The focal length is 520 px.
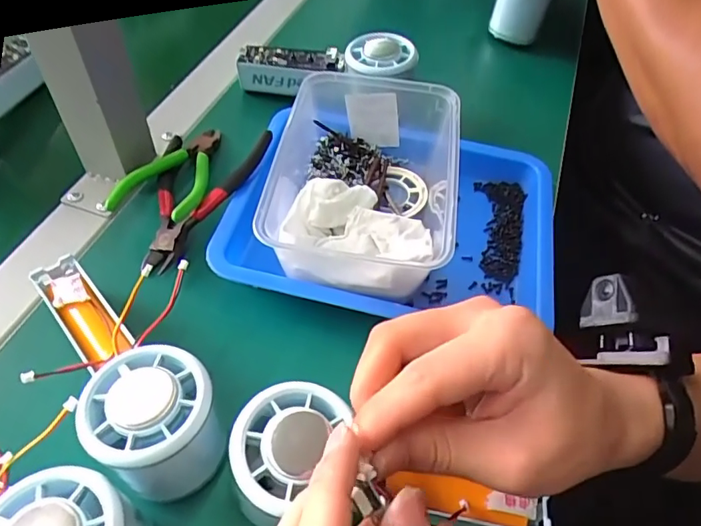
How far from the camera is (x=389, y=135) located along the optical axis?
1.351 ft

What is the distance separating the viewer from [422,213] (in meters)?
0.37

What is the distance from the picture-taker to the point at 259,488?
0.708ft

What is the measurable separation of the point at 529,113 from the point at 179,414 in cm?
63.1

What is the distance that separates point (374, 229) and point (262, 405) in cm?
14.6

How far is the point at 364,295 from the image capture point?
0.32m

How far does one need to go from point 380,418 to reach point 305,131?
267 millimetres

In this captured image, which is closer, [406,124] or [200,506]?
[200,506]

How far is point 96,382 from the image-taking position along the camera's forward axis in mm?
239

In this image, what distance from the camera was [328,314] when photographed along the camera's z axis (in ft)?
1.05

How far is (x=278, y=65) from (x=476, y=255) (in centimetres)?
23.3

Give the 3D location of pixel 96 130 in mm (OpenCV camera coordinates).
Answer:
(-170, -89, 350)

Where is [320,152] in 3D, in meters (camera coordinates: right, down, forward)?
(-0.023, -0.085, 0.403)

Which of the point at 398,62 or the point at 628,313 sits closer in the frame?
the point at 628,313

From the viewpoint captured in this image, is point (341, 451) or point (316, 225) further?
point (316, 225)

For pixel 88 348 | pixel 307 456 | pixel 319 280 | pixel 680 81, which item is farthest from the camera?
pixel 680 81

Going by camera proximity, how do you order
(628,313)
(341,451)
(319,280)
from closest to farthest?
1. (341,451)
2. (628,313)
3. (319,280)

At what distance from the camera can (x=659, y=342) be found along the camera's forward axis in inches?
10.07

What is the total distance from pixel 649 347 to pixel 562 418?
0.289 feet

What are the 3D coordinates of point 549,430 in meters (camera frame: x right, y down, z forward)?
(0.076, 0.064, 0.202)

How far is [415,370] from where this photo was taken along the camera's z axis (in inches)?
7.75

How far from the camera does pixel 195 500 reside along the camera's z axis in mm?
261

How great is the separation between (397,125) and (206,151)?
149 mm
